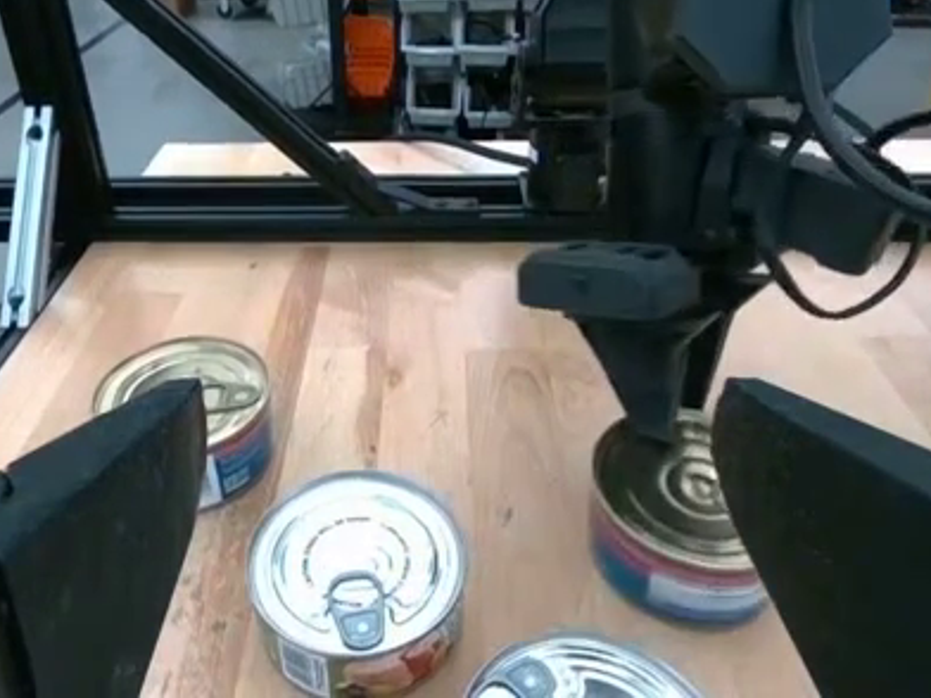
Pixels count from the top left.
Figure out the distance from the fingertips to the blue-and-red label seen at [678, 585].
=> Approximately 23.7 centimetres
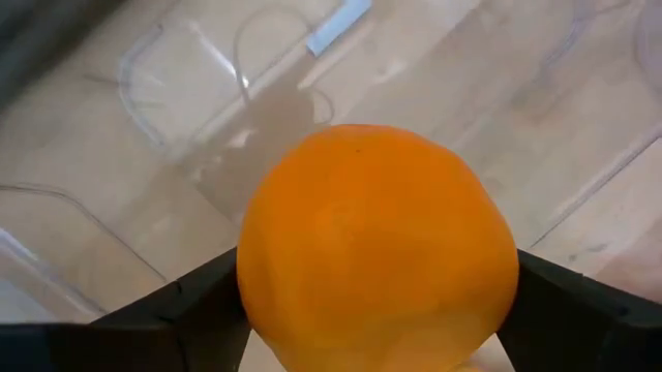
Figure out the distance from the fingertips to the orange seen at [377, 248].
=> Approximately 4.4 centimetres
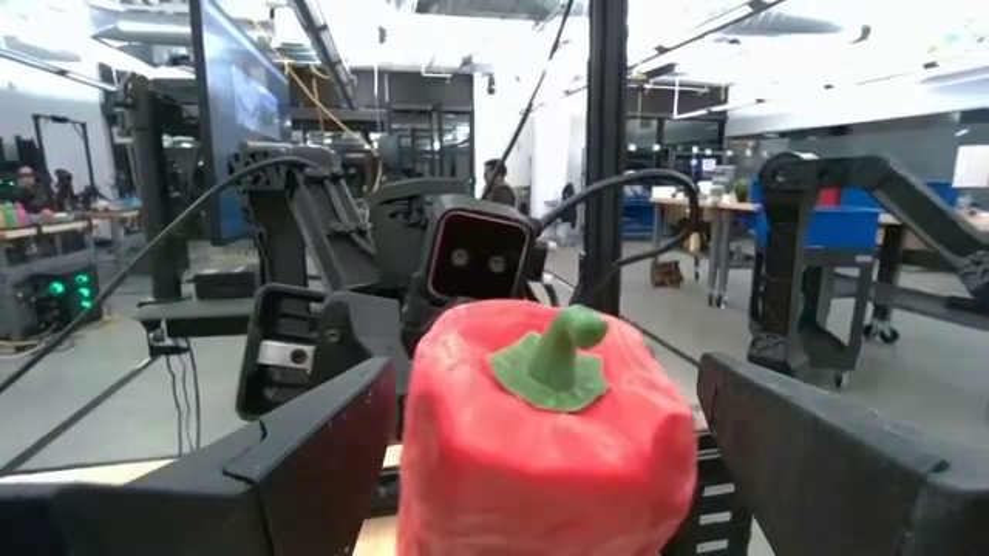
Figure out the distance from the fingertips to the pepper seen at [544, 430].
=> Approximately 1.8 centimetres
